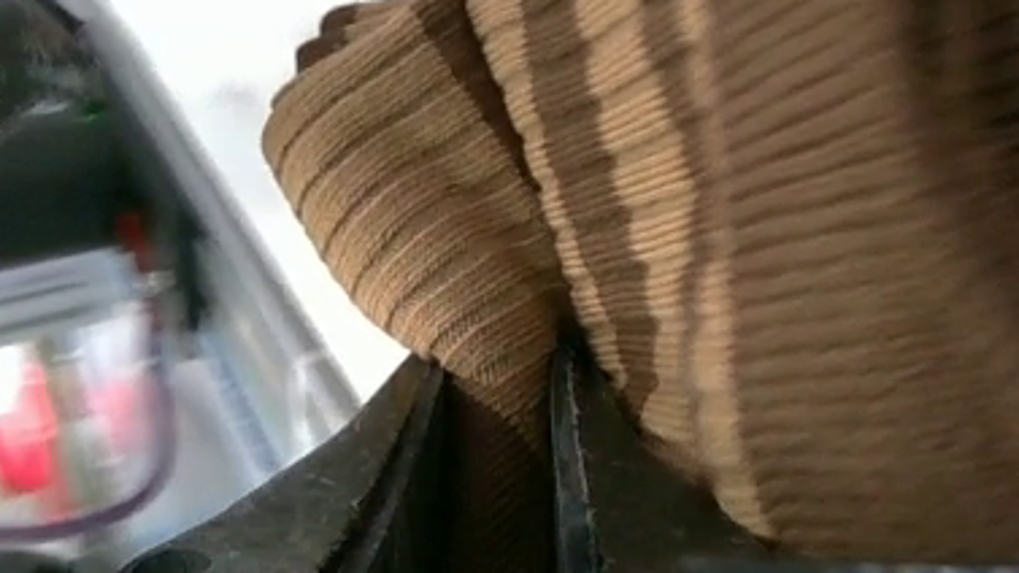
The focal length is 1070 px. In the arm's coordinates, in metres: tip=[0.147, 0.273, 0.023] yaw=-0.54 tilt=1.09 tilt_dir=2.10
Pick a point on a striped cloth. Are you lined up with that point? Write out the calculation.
Striped cloth: at (866, 90)
Spot straight below the gripper: (609, 335)
Offset right in the picture ≈ 0.061 m
Offset up in the picture ≈ 0.056 m
Picture right, in the arm's axes = (cos(yaw), sin(yaw)) = (cos(-0.54), sin(-0.54)) = (0.858, -0.514)
Picture up, in the arm's axes = (-sin(yaw), cos(yaw)) = (0.514, 0.858)
Move = offset right * picture right + offset up * picture up = 0.061 * (0.858, -0.514) + 0.056 * (0.514, 0.858) = (0.081, 0.017) m
Target = tip + move = (0.147, 0.273) + (0.081, 0.017) = (0.228, 0.290) m
Distance to move = sqrt(0.081^2 + 0.017^2) = 0.083 m
Lined up (within 0.02 m)? 0.083 >= 0.02, so no
